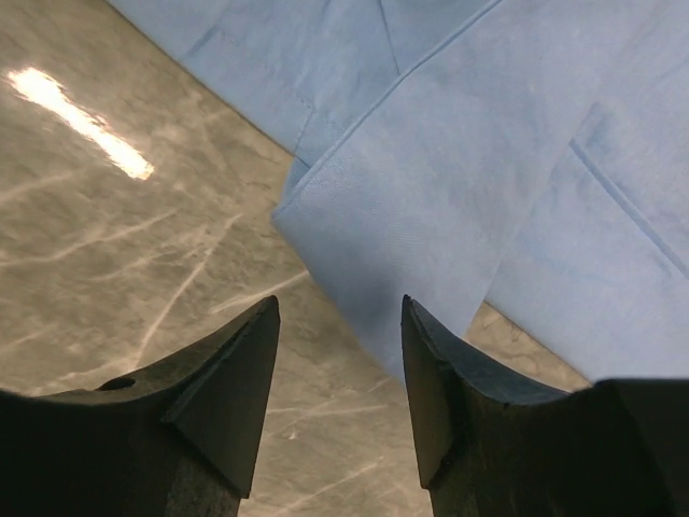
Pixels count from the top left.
- Depth of point (34, 271) from the viewer? In centimeters, please. Tell me briefly.
- Relative to the camera, point (34, 271) sits at a depth of 17.6 centimetres.
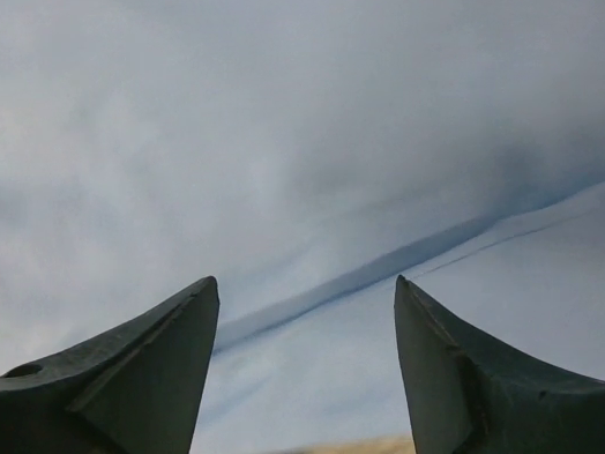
- Depth of point (370, 81) from the viewer? In centimeters, please. Tell me briefly.
- Relative to the camera, point (370, 81) sits at a depth of 17.4 centimetres.
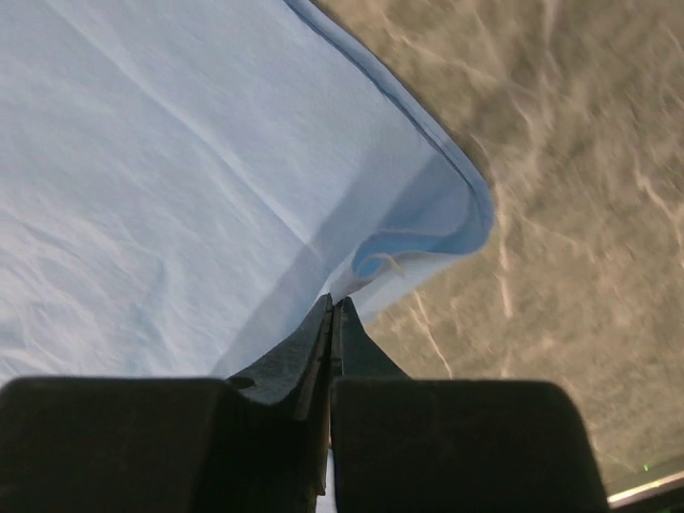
- Depth of point (186, 270) from the viewer? In centimeters, please. Tell me briefly.
- Relative to the camera, point (186, 270) sits at a depth of 24.9 centimetres.
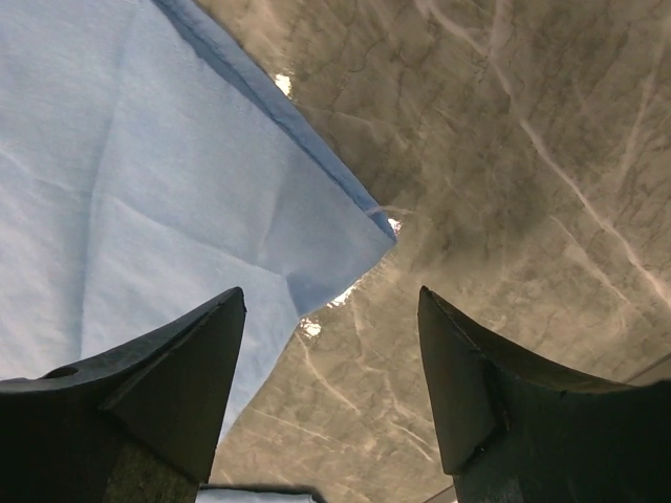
- Depth of point (326, 480) from the viewer? In centimeters, please. Tell me briefly.
- Relative to the camera, point (326, 480) sits at a depth of 26.0 centimetres.
